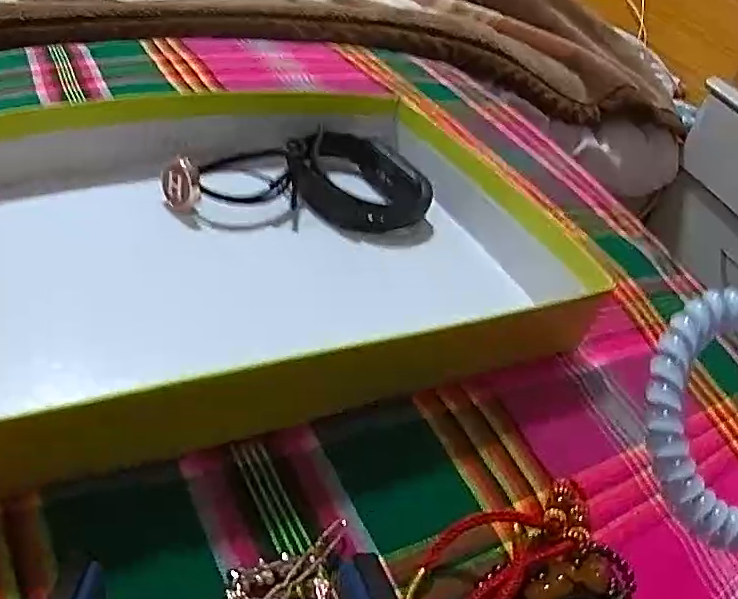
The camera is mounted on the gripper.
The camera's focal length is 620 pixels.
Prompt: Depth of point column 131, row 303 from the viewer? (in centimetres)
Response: Roughly 18.1 centimetres from the viewpoint.

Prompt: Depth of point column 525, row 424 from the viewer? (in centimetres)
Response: Roughly 19.6 centimetres from the viewpoint.

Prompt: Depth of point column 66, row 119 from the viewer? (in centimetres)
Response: Roughly 21.5 centimetres from the viewpoint.

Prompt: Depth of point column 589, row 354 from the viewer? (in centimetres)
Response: Roughly 24.1 centimetres from the viewpoint.

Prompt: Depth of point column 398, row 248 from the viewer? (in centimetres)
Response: Roughly 24.9 centimetres from the viewpoint.

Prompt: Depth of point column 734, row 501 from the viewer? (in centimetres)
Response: Roughly 20.6 centimetres from the viewpoint.

